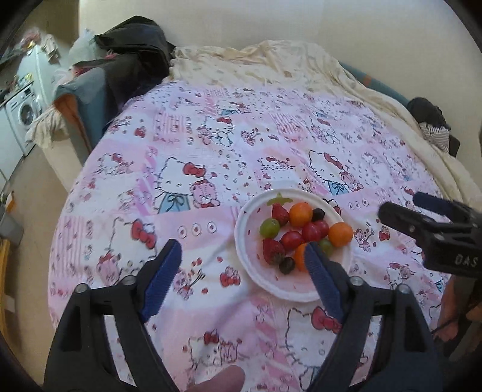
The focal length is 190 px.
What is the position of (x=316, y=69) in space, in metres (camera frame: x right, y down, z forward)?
(0.532, -0.895, 1.044)

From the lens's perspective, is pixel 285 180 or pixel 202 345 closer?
pixel 202 345

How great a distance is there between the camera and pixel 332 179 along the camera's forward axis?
0.37 metres

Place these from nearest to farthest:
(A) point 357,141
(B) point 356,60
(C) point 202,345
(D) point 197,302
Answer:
(C) point 202,345 < (D) point 197,302 < (A) point 357,141 < (B) point 356,60

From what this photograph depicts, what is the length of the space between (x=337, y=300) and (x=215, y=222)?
225 mm

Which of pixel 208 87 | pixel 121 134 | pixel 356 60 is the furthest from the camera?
pixel 356 60

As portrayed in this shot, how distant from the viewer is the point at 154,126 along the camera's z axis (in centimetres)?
38.0

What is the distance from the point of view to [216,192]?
0.31 meters

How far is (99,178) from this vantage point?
10.07 inches

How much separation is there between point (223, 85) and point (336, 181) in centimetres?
65.9

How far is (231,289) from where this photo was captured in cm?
21.4

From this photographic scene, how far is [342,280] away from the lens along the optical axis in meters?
0.07

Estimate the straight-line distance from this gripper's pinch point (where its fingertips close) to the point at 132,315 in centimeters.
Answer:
9.2

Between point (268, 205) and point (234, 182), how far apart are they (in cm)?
7.3

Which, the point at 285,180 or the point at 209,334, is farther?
the point at 285,180

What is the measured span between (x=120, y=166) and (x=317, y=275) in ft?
1.13

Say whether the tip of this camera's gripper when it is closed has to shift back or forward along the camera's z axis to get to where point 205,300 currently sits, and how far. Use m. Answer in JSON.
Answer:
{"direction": "forward", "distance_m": 0.069}

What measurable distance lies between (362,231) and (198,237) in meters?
0.30

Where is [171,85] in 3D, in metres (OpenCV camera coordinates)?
(-0.254, -0.389, 0.550)

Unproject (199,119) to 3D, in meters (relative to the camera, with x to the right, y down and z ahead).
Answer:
(-0.114, -0.197, 0.461)

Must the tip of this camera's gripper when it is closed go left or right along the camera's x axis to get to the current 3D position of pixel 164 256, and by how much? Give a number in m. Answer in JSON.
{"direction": "left", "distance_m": 0.042}

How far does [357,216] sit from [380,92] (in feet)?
3.32

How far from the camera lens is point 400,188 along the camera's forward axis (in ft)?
1.24

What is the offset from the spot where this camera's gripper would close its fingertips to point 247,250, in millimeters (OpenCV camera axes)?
(8, 48, 127)

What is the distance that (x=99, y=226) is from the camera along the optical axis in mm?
217

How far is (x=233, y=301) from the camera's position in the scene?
204 millimetres

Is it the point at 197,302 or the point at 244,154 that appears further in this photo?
the point at 244,154
